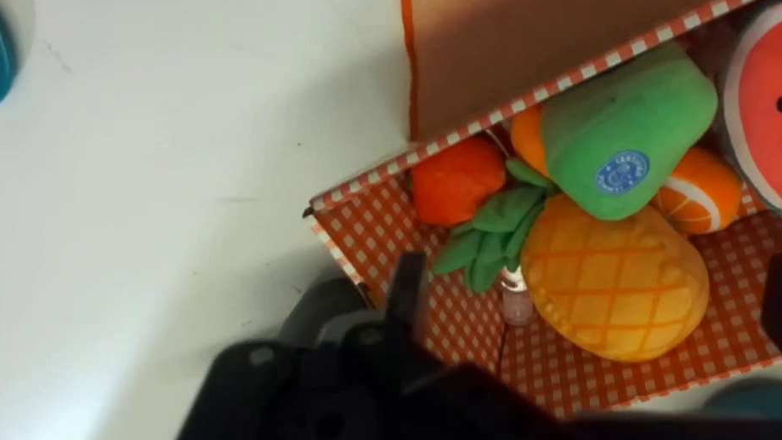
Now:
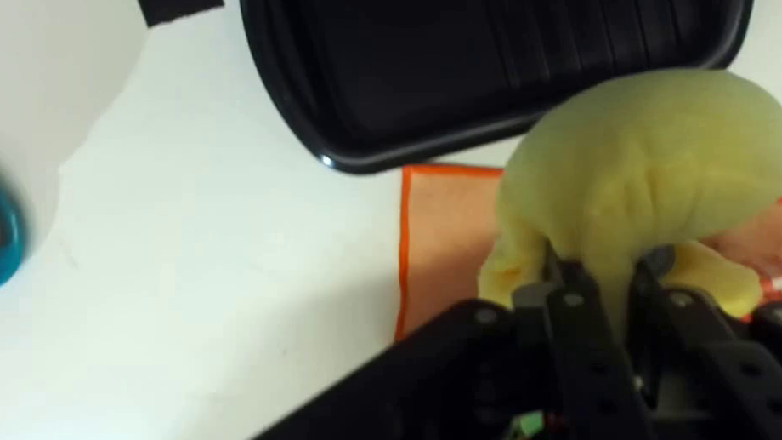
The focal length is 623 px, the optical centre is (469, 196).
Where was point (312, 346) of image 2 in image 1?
[326, 133]
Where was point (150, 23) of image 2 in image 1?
out of view
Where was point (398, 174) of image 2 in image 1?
out of view
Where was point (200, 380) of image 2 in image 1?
[220, 181]
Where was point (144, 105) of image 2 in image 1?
out of view
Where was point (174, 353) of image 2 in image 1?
[189, 156]
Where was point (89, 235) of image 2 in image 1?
[75, 35]
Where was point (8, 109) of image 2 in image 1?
out of view
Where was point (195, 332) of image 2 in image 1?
[205, 131]
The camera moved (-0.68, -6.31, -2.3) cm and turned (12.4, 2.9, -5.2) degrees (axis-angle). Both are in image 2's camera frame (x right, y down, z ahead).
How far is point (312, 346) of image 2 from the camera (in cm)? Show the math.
In image 1: (326, 133)
Lens distortion: small
Without the rotation = (326, 133) rotated by (-12.4, -2.9, 5.2) degrees = (293, 254)
Parallax in y = 254 − 346 = -92 px
Pixels from centre = 254 − 196 = 58 px
Depth = (focal length × move down − pixels from centre × move ahead) ÷ parallax = (623 × (-6.31) − 58 × (-2.3)) ÷ (-92) = (-3931.13 − (-133.4)) ÷ (-92) = -3797.73 ÷ (-92) = 41.3 cm
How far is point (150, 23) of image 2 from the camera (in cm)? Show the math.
In image 1: out of view, so can't triangulate
Estimated depth ≈ 36.2 cm
